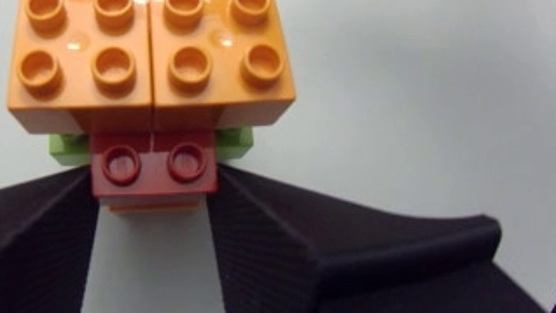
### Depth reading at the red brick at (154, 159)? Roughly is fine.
10 centimeters

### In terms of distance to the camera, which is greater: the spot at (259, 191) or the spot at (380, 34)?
the spot at (380, 34)

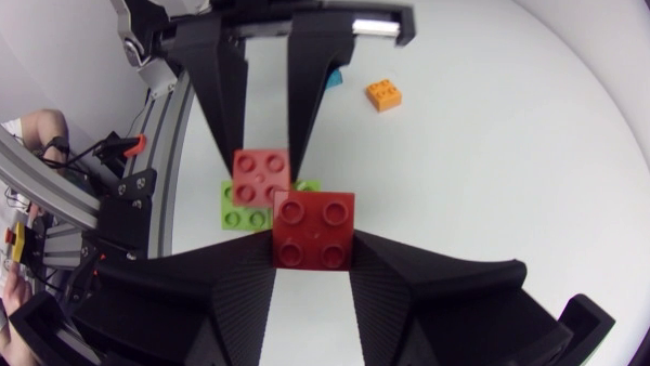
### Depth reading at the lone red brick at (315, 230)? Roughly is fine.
10 centimeters

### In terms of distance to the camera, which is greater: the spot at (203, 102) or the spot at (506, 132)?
the spot at (506, 132)

